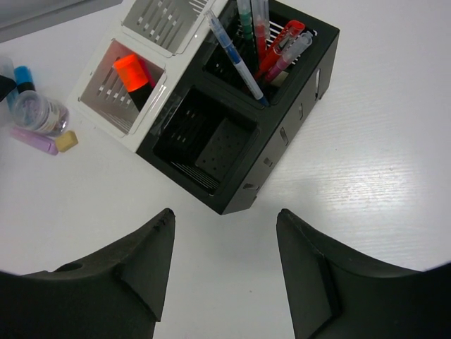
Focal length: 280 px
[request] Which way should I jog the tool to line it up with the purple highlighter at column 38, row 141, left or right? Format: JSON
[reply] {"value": "left"}
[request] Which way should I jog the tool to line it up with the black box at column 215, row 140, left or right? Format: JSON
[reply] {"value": "left"}
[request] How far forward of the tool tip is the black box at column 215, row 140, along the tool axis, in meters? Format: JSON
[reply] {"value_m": 0.189}
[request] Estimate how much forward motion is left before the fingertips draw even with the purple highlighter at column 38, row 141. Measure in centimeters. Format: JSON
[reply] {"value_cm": 25.9}
